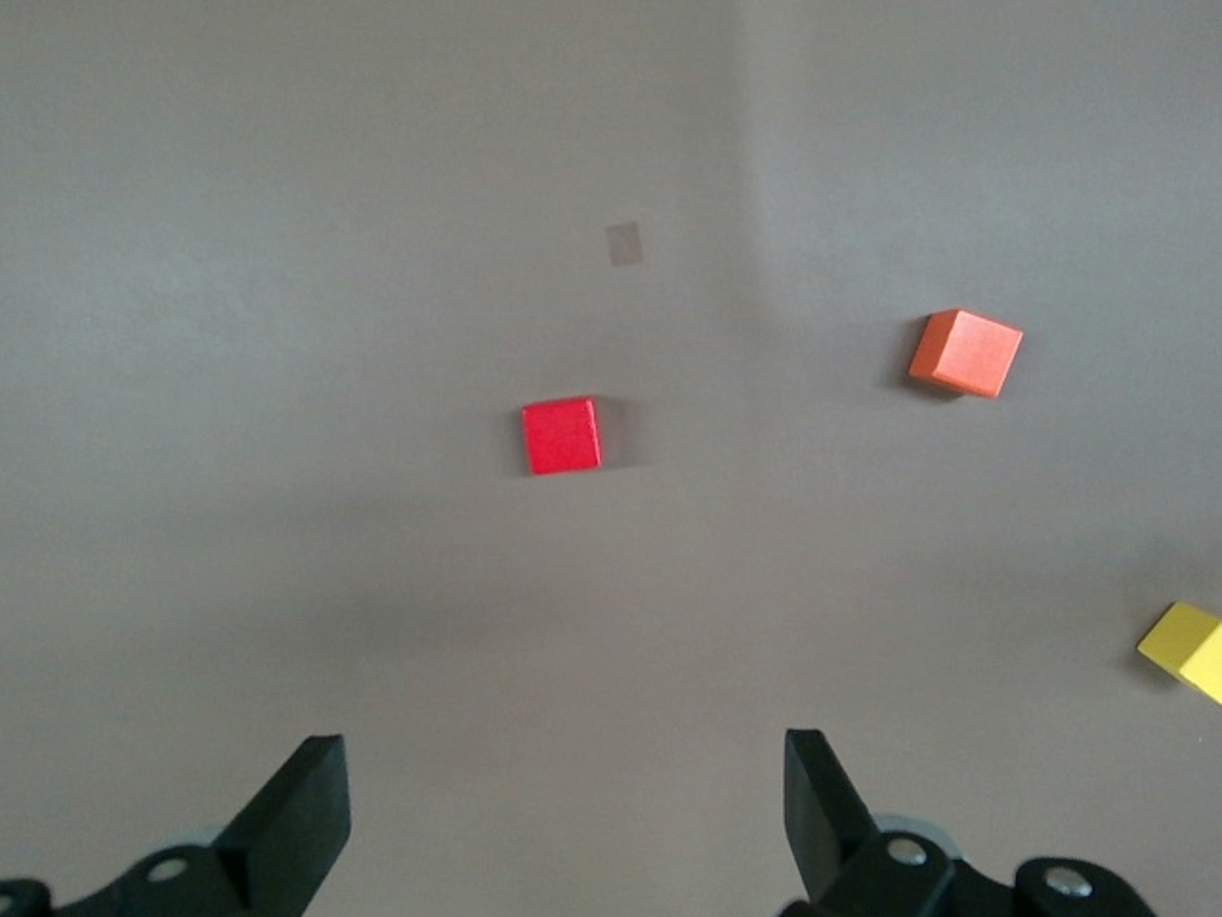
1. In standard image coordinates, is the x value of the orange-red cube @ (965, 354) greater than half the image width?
Yes
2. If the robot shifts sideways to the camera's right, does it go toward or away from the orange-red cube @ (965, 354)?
Toward
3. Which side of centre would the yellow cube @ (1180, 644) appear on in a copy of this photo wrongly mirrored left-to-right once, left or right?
Left
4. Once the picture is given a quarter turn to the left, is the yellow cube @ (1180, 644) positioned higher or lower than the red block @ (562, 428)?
Higher
